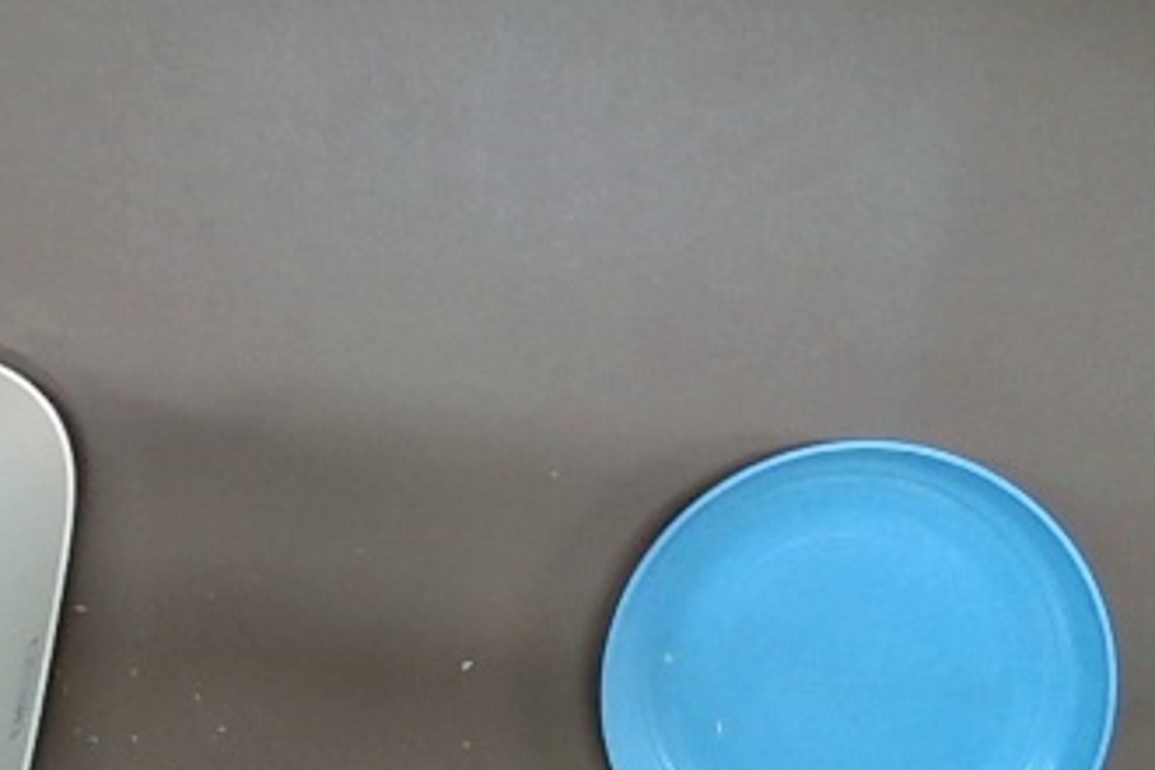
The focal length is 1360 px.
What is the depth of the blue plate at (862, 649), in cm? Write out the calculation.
Real size ≈ 19.7 cm
Edge pixels: (621, 609), (1102, 760)
Size in the image = sqrt((1102 - 621)^2 + (760 - 609)^2) = 504 px
Distance from the camera = focal length * real size / size in the image = 1360 * 19.7 / 504 = 53.2 cm
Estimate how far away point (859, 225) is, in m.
0.527
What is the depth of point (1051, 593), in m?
0.526
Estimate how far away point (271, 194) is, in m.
0.529
